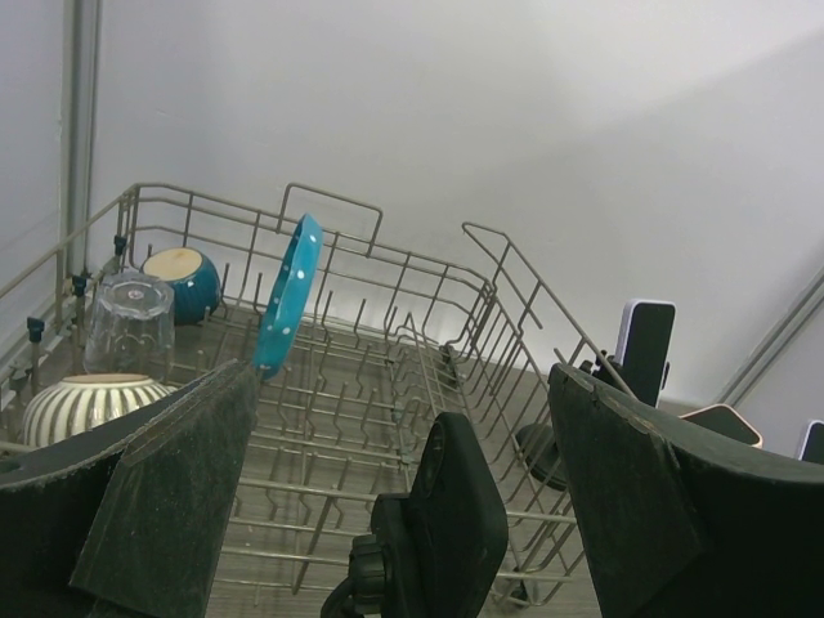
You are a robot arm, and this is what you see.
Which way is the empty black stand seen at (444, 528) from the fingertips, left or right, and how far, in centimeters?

Right: 1.6 cm.

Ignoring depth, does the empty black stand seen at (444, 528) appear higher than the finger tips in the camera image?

No.

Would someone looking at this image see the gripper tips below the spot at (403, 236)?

Yes.

